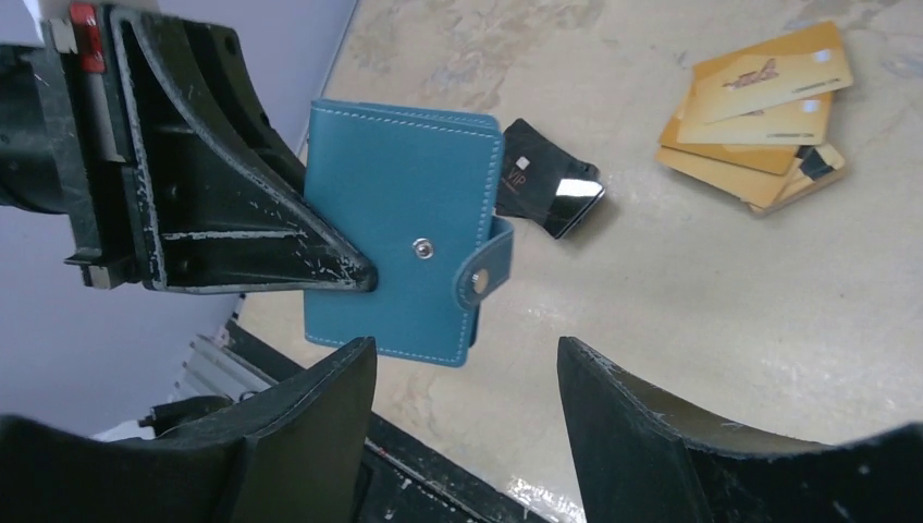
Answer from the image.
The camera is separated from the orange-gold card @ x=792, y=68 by 12.1 inches.
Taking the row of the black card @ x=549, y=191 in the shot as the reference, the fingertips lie below it.
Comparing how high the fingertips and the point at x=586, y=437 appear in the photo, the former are higher.
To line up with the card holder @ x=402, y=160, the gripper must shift left.
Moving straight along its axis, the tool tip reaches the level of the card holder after 2.9 inches.
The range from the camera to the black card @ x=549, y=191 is 15.1 inches.
